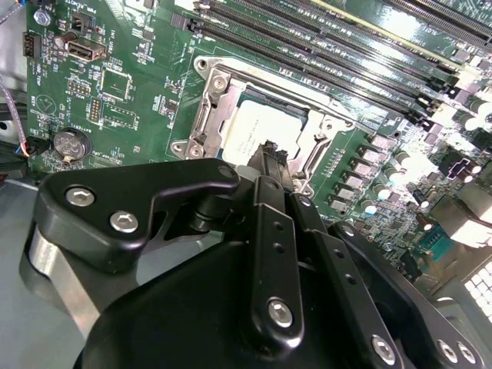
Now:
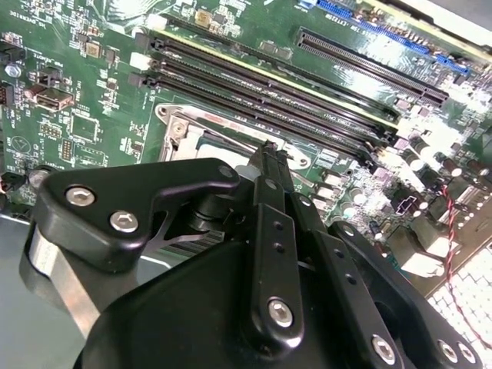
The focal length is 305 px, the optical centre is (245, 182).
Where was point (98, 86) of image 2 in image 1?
[134, 36]
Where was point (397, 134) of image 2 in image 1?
[458, 85]
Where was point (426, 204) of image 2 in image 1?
[479, 167]
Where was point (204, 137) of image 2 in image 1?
[245, 93]
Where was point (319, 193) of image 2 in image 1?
[364, 156]
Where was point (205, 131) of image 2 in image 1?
[247, 87]
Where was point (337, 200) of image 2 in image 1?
[381, 166]
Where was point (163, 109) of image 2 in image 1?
[202, 62]
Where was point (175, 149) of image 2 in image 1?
[214, 107]
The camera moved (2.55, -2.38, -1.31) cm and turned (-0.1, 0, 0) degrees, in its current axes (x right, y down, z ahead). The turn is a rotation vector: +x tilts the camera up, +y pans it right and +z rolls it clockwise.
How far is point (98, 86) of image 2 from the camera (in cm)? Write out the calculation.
Match in image 1: (134, 36)
Lens distortion: small
With the camera's turn undone = (134, 36) rotated by (0.1, 0, 0) degrees = (134, 35)
Parallax in y = 35 - 86 = -51 px
Pixels from centre = 35 - 182 = -147 px
Depth = (focal length · move down - pixels from centre · move ahead) / parallax = (305 · (-2.38) - (-147) · (-1.31)) / (-51) = (-725.9 - 192.57) / (-51) = -918.47 / (-51) = 18.0 cm
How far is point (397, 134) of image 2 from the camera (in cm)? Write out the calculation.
Match in image 1: (458, 85)
Lens distortion: small
With the camera's turn undone = (458, 85) rotated by (0.1, 0, 0) degrees = (458, 84)
Parallax in x = 458 - 397 = 61 px
Pixels from centre = 458 - 245 = 213 px
Depth = (focal length · move right - pixels from centre · move ahead) / parallax = (305 · 2.55 - 213 · (-1.31)) / 61 = (777.75 - (-279.03)) / 61 = 1056.78 / 61 = 17.3 cm
